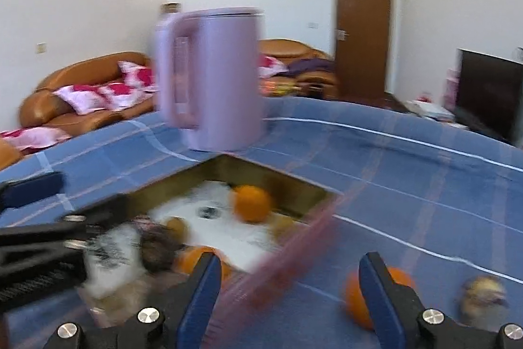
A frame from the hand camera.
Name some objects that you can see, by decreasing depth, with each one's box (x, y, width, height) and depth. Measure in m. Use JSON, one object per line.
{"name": "brown leather sofa", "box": [259, 39, 80, 60], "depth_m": 3.542}
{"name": "red and white pillow", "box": [259, 55, 29, 23], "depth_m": 3.263}
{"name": "red and white pillow", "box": [118, 61, 40, 32], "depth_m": 2.572}
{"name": "red and white pillow", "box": [98, 82, 53, 29], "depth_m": 2.121}
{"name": "red and white pillow", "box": [54, 85, 54, 30], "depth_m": 1.778}
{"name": "brown leather sofa", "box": [19, 52, 135, 84], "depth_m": 1.563}
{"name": "pink electric kettle", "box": [156, 8, 108, 144], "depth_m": 0.365}
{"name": "orange fruit", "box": [232, 185, 41, 38], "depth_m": 0.263}
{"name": "brown mottled egg", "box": [139, 224, 41, 49], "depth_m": 0.201}
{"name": "orange fruit", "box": [178, 246, 56, 36], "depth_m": 0.191}
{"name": "orange fruit", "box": [345, 267, 69, 63], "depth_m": 0.171}

